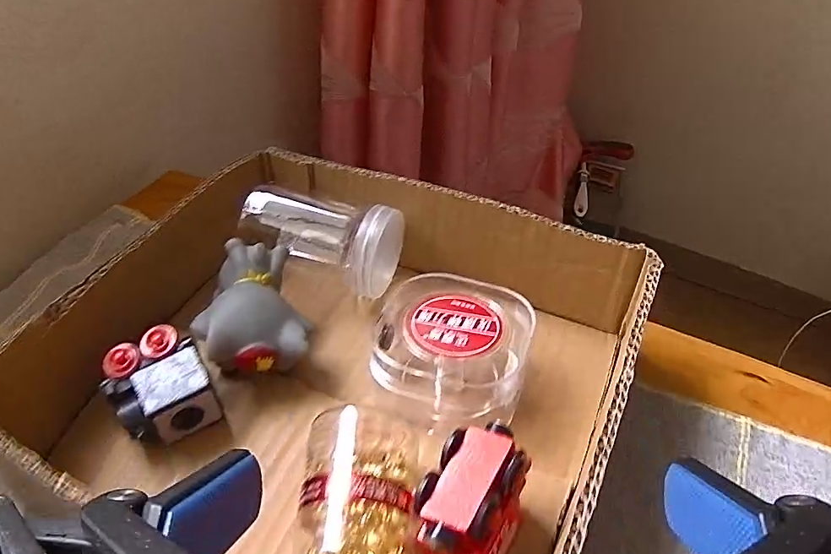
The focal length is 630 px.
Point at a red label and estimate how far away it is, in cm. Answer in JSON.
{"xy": [460, 327], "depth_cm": 29.8}
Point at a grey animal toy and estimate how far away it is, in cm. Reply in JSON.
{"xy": [249, 327], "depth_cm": 28.6}
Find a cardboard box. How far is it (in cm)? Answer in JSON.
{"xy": [33, 399], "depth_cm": 24.7}
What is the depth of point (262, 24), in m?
0.56
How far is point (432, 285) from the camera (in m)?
0.32
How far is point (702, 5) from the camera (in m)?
1.01
